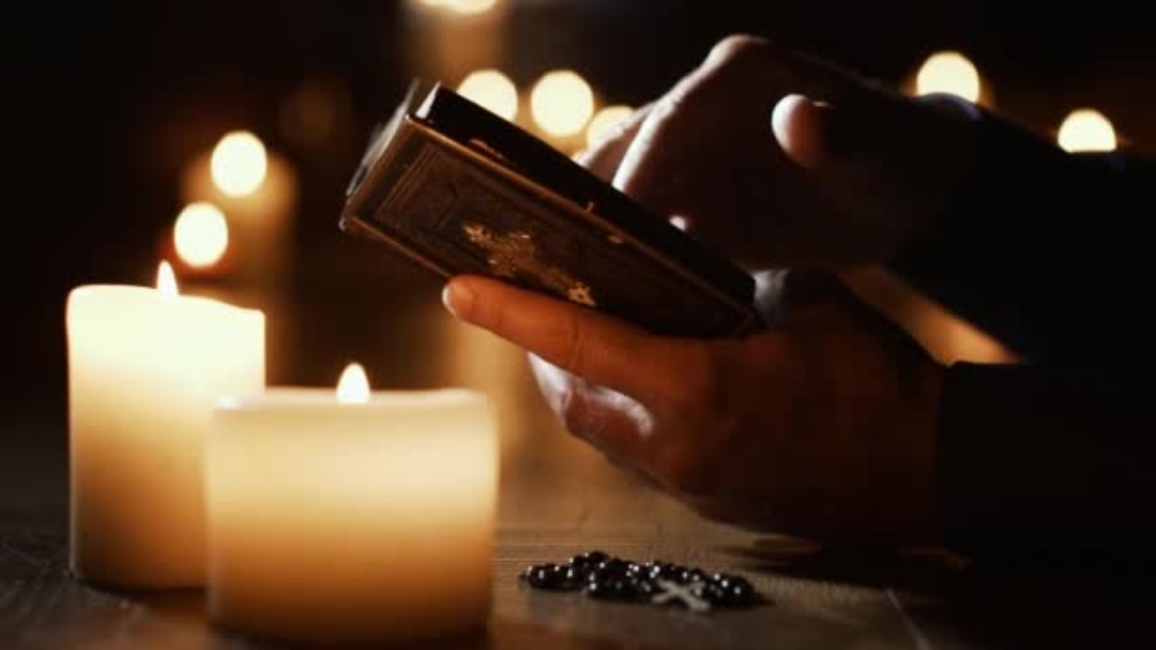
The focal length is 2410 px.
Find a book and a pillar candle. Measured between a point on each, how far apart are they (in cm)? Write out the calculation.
Book: at (535, 221), depth ~ 86.4 cm
Pillar candle: at (147, 424), depth ~ 84.9 cm
Gap in the image plane ~ 15.4 cm
Depth gap = 86.4 - 84.9 = 1.5 cm
Straight-line distance = sqrt(gap in the image plane**2 + depth gap**2) = sqrt(15.4**2 + 1.5**2) = 15.5 cm
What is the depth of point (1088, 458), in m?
0.91
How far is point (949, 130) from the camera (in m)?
1.21
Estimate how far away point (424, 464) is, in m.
0.78
